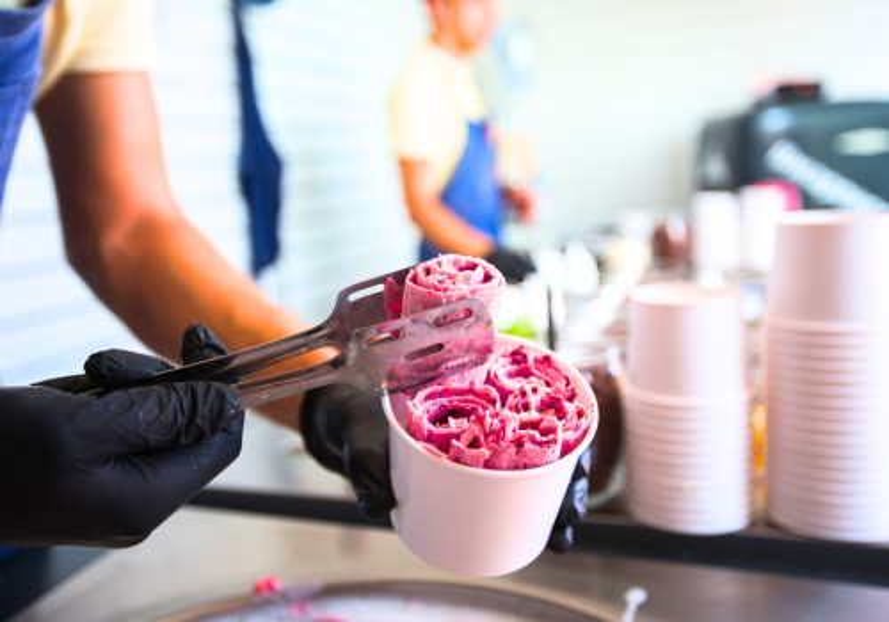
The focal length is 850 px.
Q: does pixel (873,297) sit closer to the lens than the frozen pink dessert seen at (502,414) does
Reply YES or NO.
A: NO
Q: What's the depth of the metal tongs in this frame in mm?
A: 391 mm
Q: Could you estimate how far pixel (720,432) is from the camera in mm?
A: 532 mm
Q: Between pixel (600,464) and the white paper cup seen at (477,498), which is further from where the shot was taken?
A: pixel (600,464)
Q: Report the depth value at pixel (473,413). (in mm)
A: 414 mm
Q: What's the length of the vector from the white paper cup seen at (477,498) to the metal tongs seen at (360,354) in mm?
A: 84 mm
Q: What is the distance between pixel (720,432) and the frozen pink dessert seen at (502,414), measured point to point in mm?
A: 197 mm
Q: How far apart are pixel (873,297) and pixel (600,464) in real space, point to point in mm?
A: 202 mm
